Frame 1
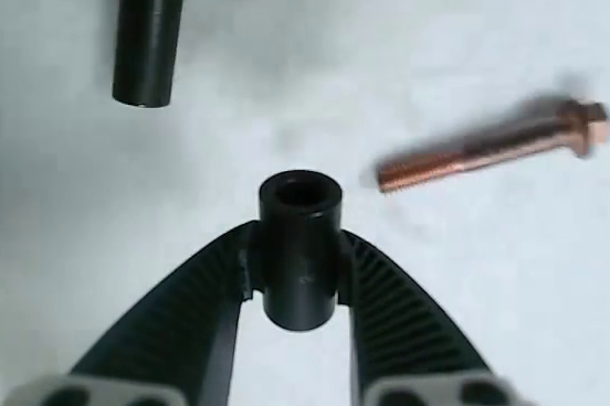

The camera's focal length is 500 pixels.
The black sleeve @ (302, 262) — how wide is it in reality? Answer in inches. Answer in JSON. {"estimate_in": 0.8}
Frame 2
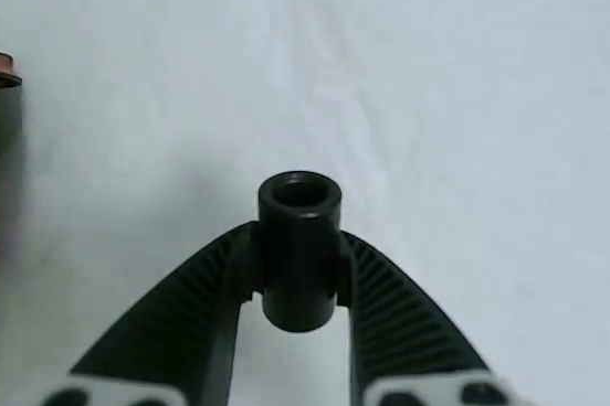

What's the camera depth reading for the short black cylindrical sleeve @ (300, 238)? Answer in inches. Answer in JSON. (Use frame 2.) {"estimate_in": 4.5}
